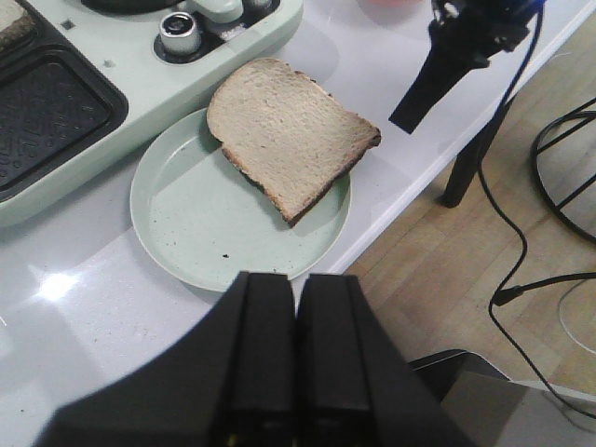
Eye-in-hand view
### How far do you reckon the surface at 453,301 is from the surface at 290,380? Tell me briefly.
Roughly 116.9 cm.

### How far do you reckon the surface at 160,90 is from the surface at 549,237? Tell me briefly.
Roughly 117.2 cm.

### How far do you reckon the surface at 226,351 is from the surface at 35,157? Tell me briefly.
Roughly 33.9 cm.

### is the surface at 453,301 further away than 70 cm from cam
Yes

